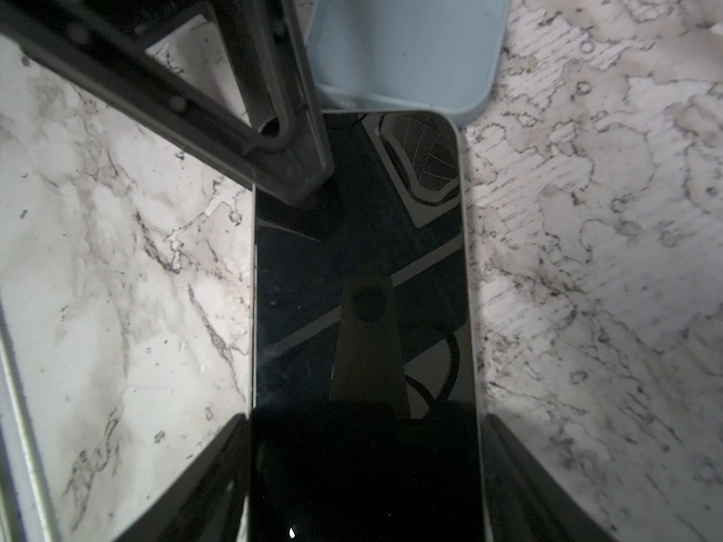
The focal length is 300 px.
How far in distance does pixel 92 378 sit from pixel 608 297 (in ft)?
0.63

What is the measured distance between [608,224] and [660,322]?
33 millimetres

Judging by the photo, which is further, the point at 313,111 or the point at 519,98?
the point at 519,98

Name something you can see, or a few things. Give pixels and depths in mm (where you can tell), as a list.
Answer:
- case (406, 51): 120 mm
- phone (359, 281)
- tabletop (650, 235): 98 mm

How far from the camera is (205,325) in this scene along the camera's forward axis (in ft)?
0.39

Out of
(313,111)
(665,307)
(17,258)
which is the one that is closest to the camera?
(313,111)

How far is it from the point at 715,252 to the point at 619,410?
5.7cm

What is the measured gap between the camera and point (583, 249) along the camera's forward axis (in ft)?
0.33

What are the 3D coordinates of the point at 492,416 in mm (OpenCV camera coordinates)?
(39, 41, 91)

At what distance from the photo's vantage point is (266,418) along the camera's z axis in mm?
97

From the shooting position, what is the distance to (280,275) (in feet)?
0.34

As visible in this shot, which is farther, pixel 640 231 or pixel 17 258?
pixel 17 258

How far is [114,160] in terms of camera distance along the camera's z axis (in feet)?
0.45

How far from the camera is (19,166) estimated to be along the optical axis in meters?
0.14

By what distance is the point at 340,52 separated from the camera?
124mm

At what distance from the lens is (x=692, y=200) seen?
0.320 ft

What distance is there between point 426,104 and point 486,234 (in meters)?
0.05

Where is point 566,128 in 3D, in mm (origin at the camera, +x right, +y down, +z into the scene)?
(74, -49, 107)
